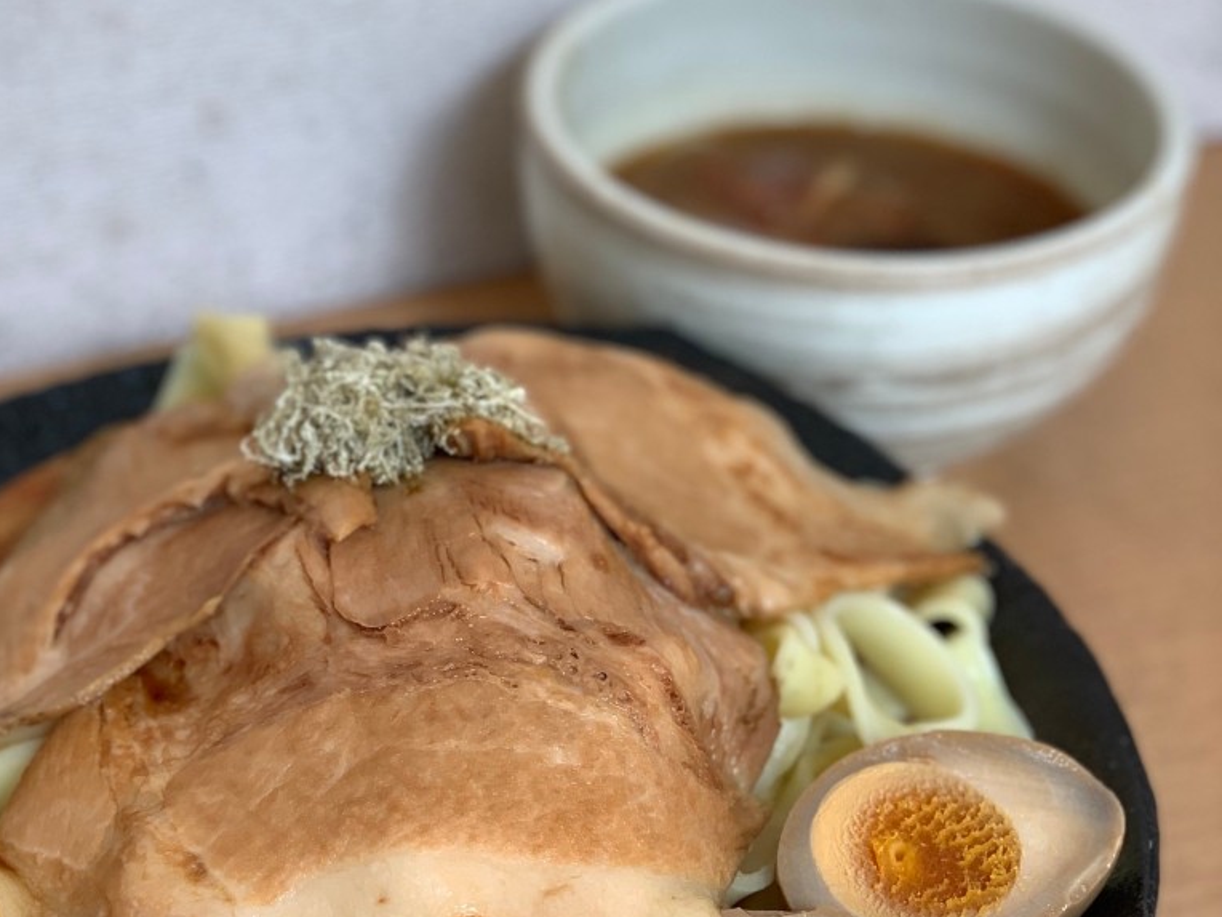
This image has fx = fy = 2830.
Length of the brown soup seen at <851, 186>? Answer in a sentence. It measures roughly 100 mm.
Along the viewing direction, how far away is the pork slice on top seen at <383, 834>? Tell me briefly. Depth: 422 mm.
how far is it the pork slice on top seen at <383, 834> to the bowl rim seen at <842, 261>
Tell me briefly. Around 171 mm, point to point.
